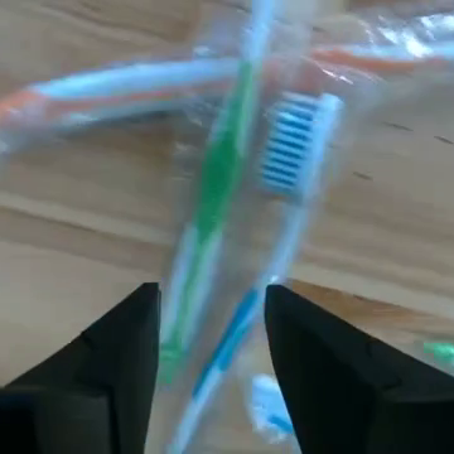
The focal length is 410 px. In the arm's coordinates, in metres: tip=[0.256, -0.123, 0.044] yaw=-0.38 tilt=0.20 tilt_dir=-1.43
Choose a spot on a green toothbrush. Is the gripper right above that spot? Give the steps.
Green toothbrush: pixel (187, 290)
Where the gripper would land: (192, 231)
Error right in the image ≈ -0.002 m
Error up in the image ≈ -0.025 m
Image right, in the arm's axes = (cos(yaw), sin(yaw)) = (cos(-0.38), sin(-0.38)) = (0.929, -0.371)
Image up, in the arm's axes = (-sin(yaw), cos(yaw)) = (0.371, 0.929)
Move = error right · image right + error up · image up = -0.002 · (0.929, -0.371) + (-0.025) · (0.371, 0.929) = (-0.011, -0.022) m
New position = tip + move = (0.256, -0.123) + (-0.011, -0.022) = (0.245, -0.145) m
Length of the move = √((-0.011)² + (-0.022)²) = 0.025 m
Lined up (within 0.02 m)? 0.025 ≥ 0.02, so no
